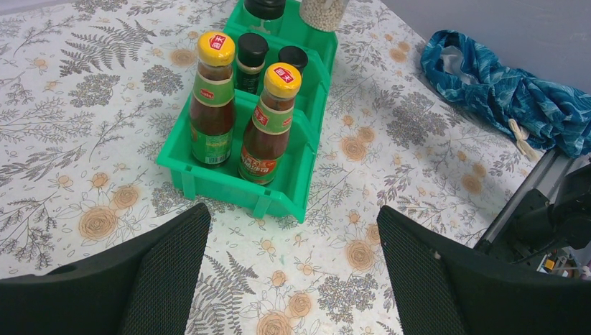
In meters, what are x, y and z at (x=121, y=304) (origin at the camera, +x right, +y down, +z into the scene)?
(-0.043, 0.033, 0.075)

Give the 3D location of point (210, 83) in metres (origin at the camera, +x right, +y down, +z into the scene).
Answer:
(-0.081, -0.080, 0.294)

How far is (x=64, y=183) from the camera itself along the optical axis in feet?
1.21

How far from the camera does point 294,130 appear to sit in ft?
1.35

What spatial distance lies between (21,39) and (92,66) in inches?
4.02

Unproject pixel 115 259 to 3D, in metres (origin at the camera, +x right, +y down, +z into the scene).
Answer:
(-0.047, 0.024, 0.081)

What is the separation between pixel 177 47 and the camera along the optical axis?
0.51 m

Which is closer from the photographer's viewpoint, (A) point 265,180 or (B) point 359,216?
(A) point 265,180

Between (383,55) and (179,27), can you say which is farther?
(383,55)

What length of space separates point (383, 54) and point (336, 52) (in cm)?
11.0

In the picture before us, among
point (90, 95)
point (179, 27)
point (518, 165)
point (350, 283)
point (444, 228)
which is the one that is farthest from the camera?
point (518, 165)

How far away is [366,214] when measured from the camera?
1.471 ft

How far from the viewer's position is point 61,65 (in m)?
0.44

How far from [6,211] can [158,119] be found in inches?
7.73

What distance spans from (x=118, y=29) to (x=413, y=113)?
1.737ft

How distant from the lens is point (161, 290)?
9.7cm

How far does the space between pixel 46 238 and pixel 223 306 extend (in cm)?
20.8

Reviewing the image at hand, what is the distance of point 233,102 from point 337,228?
0.22 meters

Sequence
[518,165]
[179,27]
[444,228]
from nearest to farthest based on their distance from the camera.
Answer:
[444,228]
[179,27]
[518,165]

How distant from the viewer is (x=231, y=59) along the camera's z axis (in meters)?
0.28

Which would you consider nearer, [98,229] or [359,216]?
[98,229]

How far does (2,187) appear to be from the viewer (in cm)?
35.0

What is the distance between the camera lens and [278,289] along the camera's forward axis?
37.0cm
